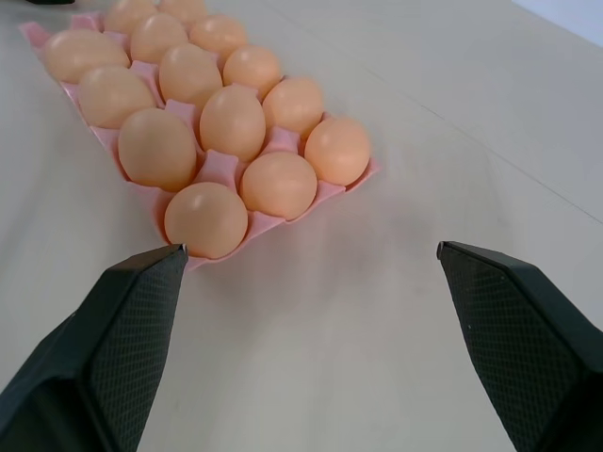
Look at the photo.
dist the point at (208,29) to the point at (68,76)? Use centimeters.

Somewhere around 9.8 cm.

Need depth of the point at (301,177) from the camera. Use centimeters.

Depth: 19.4 cm.

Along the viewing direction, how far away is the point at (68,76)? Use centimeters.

21.6 cm, roughly.

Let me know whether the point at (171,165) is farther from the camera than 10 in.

no

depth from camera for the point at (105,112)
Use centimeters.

About 19.8 cm.

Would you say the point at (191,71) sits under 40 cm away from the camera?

yes

